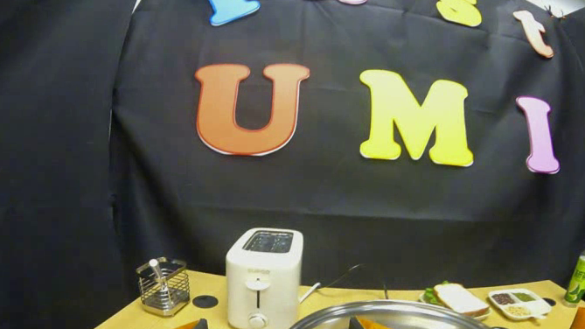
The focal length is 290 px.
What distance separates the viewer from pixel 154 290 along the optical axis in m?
0.396

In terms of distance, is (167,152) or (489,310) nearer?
(489,310)

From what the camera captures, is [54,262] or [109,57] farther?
[109,57]

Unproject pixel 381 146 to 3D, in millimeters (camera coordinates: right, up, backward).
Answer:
(248, 62, -753)

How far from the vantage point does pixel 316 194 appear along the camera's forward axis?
73.9 centimetres

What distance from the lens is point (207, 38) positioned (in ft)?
2.574

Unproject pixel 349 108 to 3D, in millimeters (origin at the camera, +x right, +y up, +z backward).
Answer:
(158, 180, -762)

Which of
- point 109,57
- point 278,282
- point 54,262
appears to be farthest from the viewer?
point 109,57

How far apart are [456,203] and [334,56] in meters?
0.598

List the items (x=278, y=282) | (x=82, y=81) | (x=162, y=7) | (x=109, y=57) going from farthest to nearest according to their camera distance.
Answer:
(x=162, y=7)
(x=109, y=57)
(x=82, y=81)
(x=278, y=282)

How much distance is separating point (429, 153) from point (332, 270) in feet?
1.548

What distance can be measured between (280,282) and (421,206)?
1.649 ft

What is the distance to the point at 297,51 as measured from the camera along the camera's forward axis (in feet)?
2.562

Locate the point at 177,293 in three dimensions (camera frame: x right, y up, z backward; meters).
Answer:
(-0.215, -0.263, -0.430)

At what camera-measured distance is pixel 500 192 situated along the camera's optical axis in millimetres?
682

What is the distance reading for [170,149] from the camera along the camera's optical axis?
0.745 meters

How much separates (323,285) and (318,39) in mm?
828

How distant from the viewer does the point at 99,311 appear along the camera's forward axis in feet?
1.816

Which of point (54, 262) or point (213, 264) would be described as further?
point (213, 264)

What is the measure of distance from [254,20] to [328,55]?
0.276 metres

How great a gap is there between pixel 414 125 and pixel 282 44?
18.62 inches

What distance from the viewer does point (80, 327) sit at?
473 mm

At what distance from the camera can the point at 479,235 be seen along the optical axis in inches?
26.83
